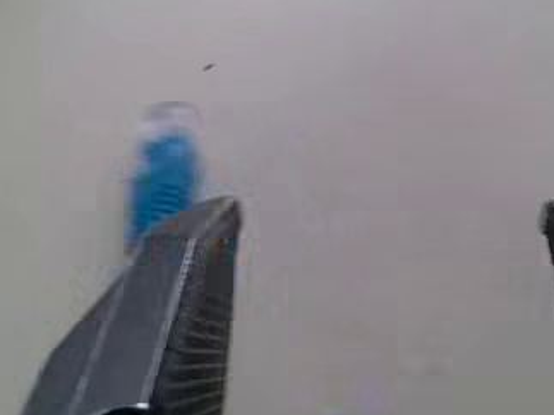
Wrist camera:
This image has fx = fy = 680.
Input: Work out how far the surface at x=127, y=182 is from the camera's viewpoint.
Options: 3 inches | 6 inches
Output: 6 inches
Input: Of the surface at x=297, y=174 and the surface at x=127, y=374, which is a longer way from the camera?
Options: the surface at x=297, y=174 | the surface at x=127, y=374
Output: the surface at x=297, y=174
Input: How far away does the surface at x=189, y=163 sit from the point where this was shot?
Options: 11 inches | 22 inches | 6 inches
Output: 6 inches
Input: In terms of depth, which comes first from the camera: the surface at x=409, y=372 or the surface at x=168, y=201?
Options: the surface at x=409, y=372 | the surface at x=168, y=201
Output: the surface at x=409, y=372
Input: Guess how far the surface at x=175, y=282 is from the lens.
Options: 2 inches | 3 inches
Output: 3 inches
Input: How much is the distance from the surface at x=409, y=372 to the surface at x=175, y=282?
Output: 2 inches
